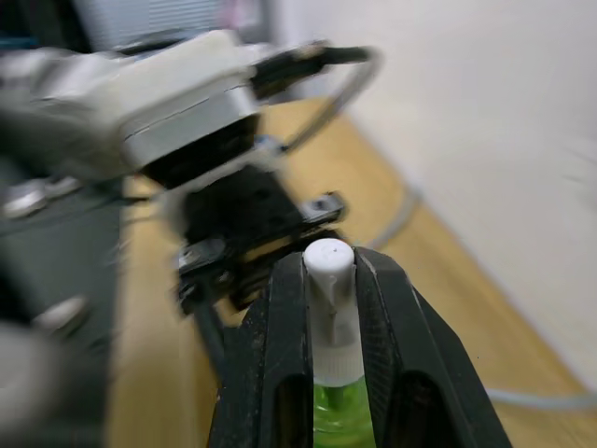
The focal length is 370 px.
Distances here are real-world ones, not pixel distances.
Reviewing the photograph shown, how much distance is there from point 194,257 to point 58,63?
14.6 centimetres

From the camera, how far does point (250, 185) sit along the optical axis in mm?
157

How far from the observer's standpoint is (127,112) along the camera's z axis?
0.333ft

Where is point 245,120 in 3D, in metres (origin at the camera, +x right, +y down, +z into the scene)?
(-0.016, -0.030, 0.108)

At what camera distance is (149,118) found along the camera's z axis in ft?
0.34

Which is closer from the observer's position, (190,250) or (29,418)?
(190,250)

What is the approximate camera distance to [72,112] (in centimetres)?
14.4

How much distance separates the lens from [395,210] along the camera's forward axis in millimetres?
354

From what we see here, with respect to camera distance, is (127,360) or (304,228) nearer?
(304,228)

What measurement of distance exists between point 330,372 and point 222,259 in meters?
0.06

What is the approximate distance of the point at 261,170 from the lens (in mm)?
161

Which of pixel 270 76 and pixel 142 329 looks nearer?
pixel 270 76

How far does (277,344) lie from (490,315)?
0.24m

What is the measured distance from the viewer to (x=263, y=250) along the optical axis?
0.470 feet

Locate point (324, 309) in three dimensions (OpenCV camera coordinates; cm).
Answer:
(0.7, 2.3, 9.8)

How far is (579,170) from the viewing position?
19.2 centimetres

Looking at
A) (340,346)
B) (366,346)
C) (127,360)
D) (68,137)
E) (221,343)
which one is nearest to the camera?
(366,346)

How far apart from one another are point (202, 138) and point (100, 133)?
42 mm

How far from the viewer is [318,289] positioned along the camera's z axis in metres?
0.09

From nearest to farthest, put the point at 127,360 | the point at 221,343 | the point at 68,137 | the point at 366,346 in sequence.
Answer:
the point at 366,346, the point at 221,343, the point at 68,137, the point at 127,360

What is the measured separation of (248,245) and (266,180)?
3.3 cm

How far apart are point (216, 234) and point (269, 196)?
0.03m

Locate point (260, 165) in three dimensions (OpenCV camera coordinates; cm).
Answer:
(-1.7, -2.6, 16.3)
